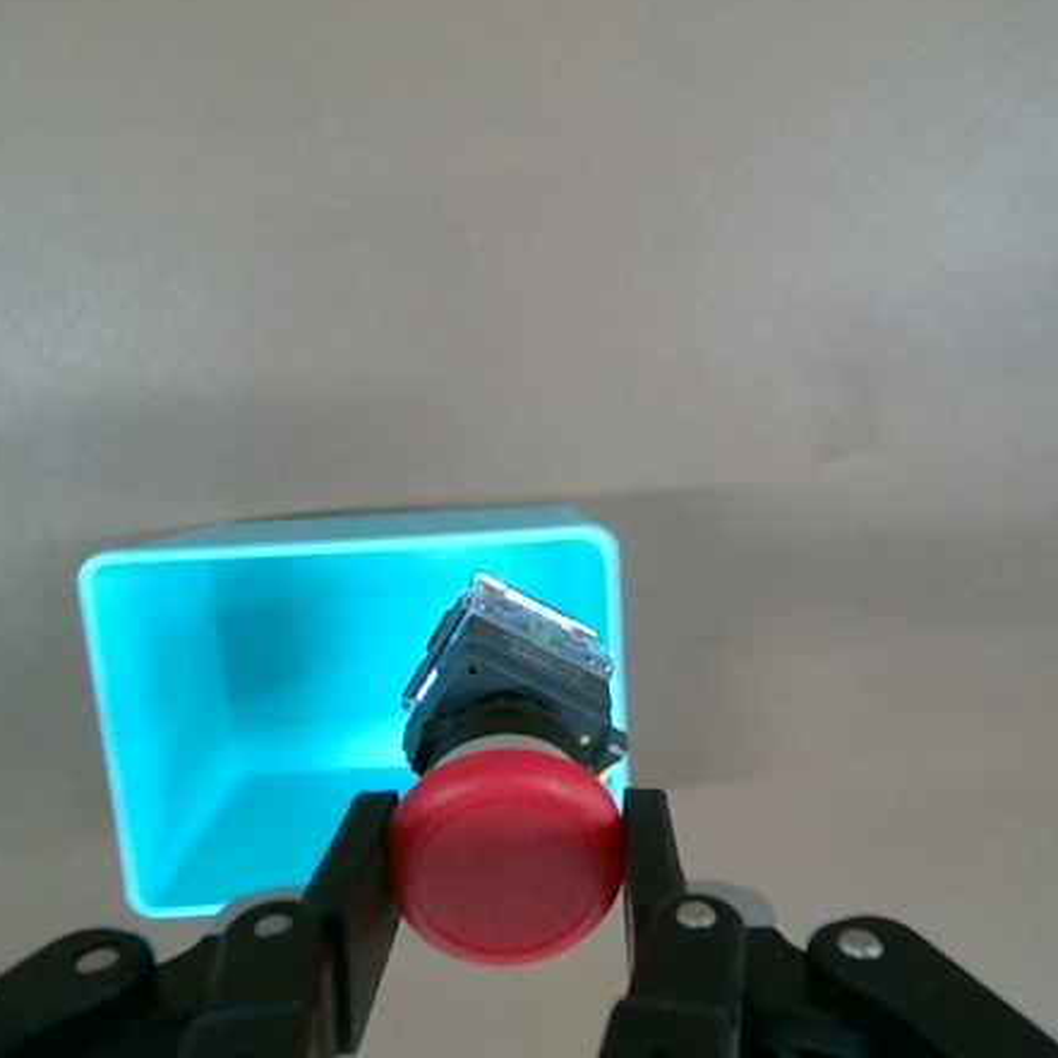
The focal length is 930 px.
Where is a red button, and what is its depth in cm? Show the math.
Pixel: (505, 836)
Endpoints: (389, 856), (622, 856)
Span in the image = 622 − 389 = 233 px
Real span ≈ 3.5 cm
Depth = focal length × real span / span in the image = 930 × 3.5 / 233 = 14.0 cm
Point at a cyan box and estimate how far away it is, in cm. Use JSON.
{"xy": [255, 648], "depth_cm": 32.0}
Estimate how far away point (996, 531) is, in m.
0.323
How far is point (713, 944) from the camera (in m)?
0.111
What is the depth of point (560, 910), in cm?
14.3
